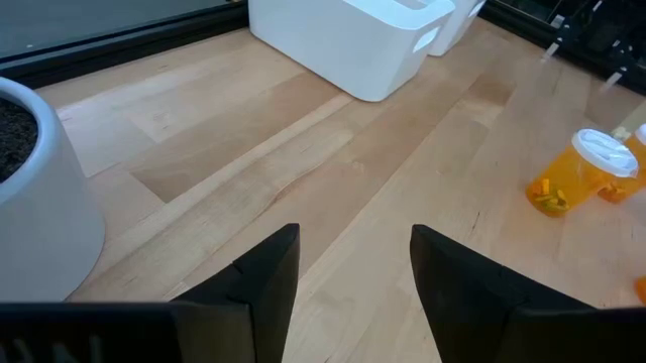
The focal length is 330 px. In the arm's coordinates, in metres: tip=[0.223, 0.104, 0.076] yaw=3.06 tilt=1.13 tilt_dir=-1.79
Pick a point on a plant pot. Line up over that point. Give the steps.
Plant pot: at (52, 227)
Where the gripper would land: (303, 330)
Gap right in the picture ≈ -0.113 m
Gap up in the picture ≈ 0.015 m
Picture right, in the arm's axes = (cos(yaw), sin(yaw)) = (cos(3.06), sin(3.06)) = (-0.997, 0.082)
Picture up, in the arm's axes = (-sin(yaw), cos(yaw)) = (-0.082, -0.997)
Move = gap right × picture right + gap up × picture up = -0.113 × (-0.997, 0.082) + 0.015 × (-0.082, -0.997) = (0.111, -0.024) m
Goal = tip + move = (0.223, 0.104) + (0.111, -0.024) = (0.334, 0.080) m
Distance to move = √(0.111² + (-0.024)²) = 0.114 m
Lined up to begin with (within 0.02 m)? 0.114 ≥ 0.02, so no
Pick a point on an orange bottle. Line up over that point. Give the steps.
Orange bottle: at (596, 160)
Where the gripper would land: (303, 330)
Gap right in the picture ≈ 0.198 m
Gap up in the picture ≈ 0.114 m
Picture right, in the arm's axes = (cos(yaw), sin(yaw)) = (cos(3.06), sin(3.06)) = (-0.997, 0.082)
Picture up, in the arm's axes = (-sin(yaw), cos(yaw)) = (-0.082, -0.997)
Move = gap right × picture right + gap up × picture up = 0.198 × (-0.997, 0.082) + 0.114 × (-0.082, -0.997) = (-0.207, -0.097) m
Goal = tip + move = (0.223, 0.104) + (-0.207, -0.097) = (0.016, 0.007) m
Distance to move = √((-0.207)² + (-0.097)²) = 0.229 m
Lined up to begin with (within 0.02 m)? 0.229 ≥ 0.02, so no
